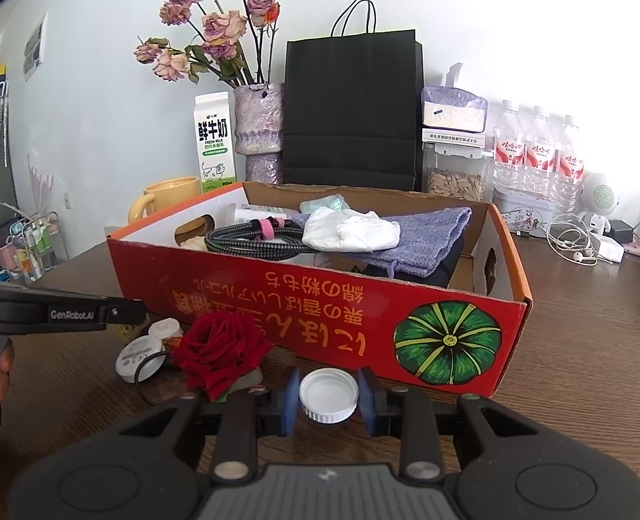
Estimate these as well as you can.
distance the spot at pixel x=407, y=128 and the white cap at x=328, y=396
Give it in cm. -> About 48.2 cm apart.
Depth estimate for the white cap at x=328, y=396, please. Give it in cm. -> Somewhere near 12.1 cm.
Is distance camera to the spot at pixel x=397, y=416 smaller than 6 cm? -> no
